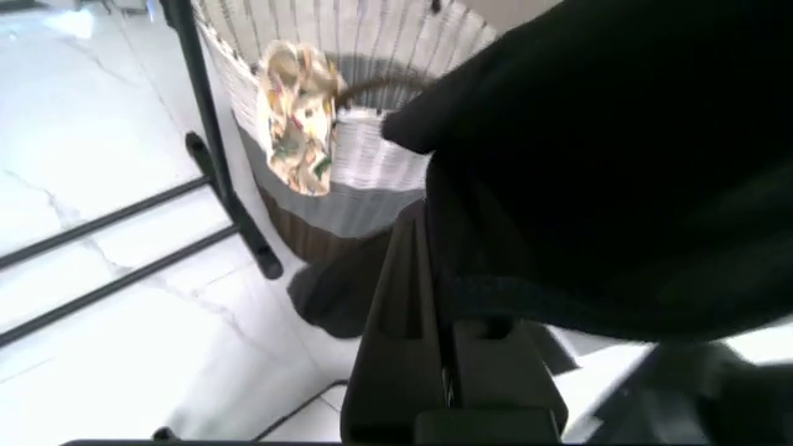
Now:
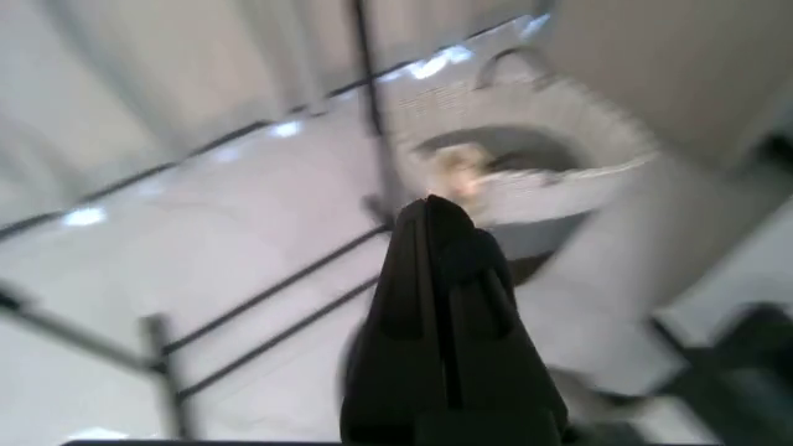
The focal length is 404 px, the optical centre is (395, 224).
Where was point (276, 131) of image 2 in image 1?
[59, 21]
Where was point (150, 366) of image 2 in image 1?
out of view
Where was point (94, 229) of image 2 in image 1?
out of view
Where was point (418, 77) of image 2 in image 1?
out of view
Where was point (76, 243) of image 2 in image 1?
out of view
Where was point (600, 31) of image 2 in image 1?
out of view
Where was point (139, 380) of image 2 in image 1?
out of view
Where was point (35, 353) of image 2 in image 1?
out of view
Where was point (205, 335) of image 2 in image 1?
out of view
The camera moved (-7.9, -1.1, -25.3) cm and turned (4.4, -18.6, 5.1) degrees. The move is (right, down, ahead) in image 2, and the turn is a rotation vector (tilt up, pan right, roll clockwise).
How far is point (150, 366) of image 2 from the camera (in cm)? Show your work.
Match in image 1: out of view, so can't triangulate
Estimated depth ~ 104.0 cm
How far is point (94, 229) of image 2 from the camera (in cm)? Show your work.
Match in image 1: out of view, so can't triangulate
Estimated depth ~ 135.6 cm
